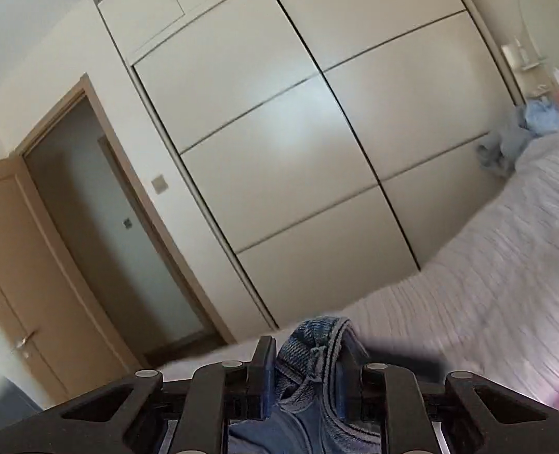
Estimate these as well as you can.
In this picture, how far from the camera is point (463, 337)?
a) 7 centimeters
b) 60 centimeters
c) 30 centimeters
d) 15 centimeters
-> b
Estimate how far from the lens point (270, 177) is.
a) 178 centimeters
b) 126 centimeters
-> a
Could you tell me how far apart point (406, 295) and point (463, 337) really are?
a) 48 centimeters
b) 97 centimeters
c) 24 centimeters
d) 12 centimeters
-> c
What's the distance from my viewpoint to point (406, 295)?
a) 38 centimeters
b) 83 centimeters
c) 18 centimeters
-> b
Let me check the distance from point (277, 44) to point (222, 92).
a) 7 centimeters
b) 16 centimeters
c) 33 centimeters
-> c
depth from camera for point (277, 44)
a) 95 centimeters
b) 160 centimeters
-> b
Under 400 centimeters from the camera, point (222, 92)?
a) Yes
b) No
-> a
